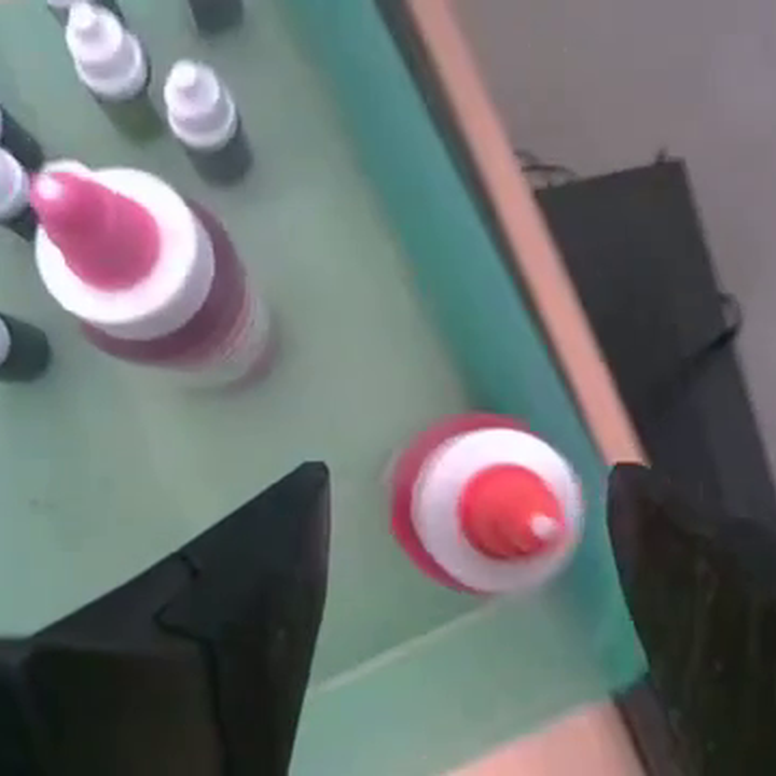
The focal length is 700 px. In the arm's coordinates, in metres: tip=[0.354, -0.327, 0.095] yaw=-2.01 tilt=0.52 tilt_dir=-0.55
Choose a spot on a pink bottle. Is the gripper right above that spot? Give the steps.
Pink bottle: pixel (141, 270)
Going straight down, the gripper lands at: (456, 506)
Offset right in the picture ~ -0.051 m
Offset up in the picture ~ 0.037 m
Picture right, in the arm's axes = (cos(yaw), sin(yaw)) = (cos(-2.01), sin(-2.01)) = (-0.425, -0.905)
Picture up, in the arm's axes = (-sin(yaw), cos(yaw)) = (0.905, -0.425)
Move = offset right * picture right + offset up * picture up = -0.051 * (-0.425, -0.905) + 0.037 * (0.905, -0.425) = (0.055, 0.030) m
Goal = tip + move = (0.354, -0.327) + (0.055, 0.030) = (0.409, -0.297) m
Length of the move = sqrt(0.055**2 + 0.030**2) = 0.063 m
Lined up (within 0.02 m)? 0.063 >= 0.02, so no
